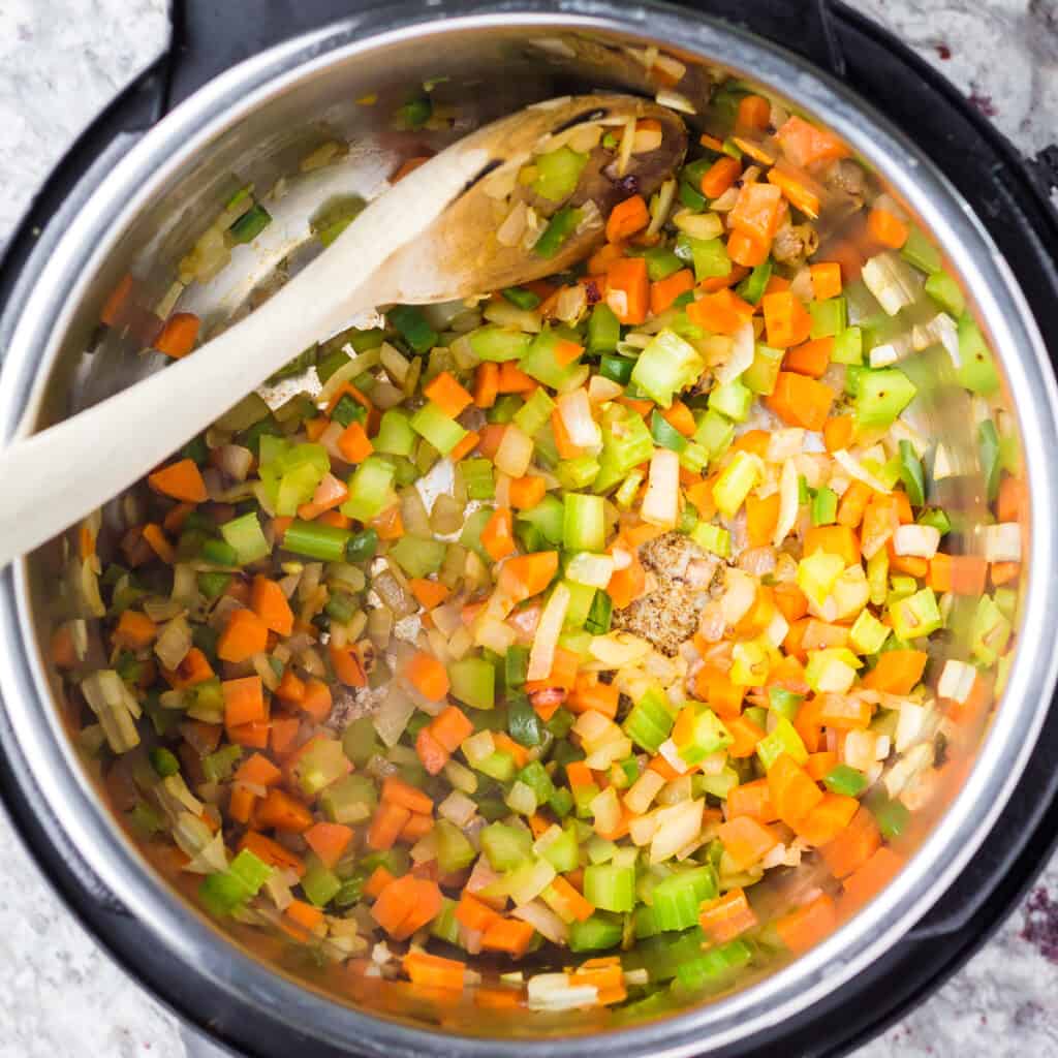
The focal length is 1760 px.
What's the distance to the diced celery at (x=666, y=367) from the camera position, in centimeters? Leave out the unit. 38.0
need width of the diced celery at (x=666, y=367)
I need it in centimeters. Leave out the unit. 1.4
